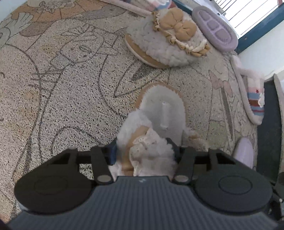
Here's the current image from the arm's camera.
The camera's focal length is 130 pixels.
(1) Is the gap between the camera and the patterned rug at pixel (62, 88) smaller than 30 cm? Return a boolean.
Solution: True
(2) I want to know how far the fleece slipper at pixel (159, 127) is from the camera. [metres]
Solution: 0.15
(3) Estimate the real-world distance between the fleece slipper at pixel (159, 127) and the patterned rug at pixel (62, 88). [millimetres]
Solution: 143
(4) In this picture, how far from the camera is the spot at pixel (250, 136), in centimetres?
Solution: 31
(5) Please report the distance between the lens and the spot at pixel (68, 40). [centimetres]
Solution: 19
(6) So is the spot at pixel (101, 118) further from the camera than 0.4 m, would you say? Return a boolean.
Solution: False
